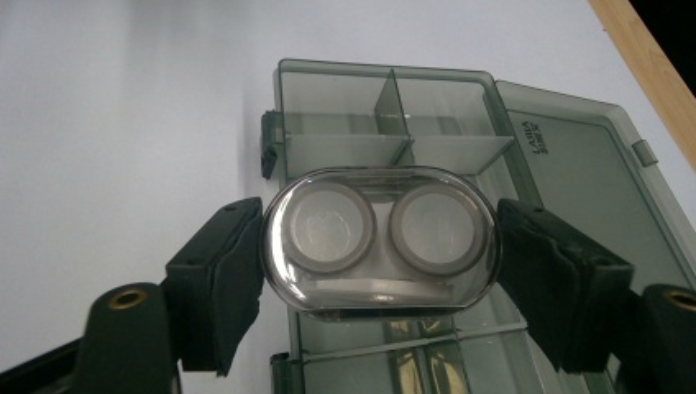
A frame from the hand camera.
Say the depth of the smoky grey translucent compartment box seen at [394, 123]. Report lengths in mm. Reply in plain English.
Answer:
In this image, the depth of the smoky grey translucent compartment box seen at [394, 123] is roughly 200mm.
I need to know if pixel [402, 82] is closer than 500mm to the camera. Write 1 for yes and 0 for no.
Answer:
1
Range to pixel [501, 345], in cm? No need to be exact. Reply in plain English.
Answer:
Pixel [501, 345] has a depth from the camera of 19cm.
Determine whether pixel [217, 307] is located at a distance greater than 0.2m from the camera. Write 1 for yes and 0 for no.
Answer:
0
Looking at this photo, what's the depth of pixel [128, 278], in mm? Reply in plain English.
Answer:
Measured from the camera, pixel [128, 278] is 166mm away.
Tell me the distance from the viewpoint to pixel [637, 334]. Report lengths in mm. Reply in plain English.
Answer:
Relative to the camera, pixel [637, 334] sits at a depth of 60mm.
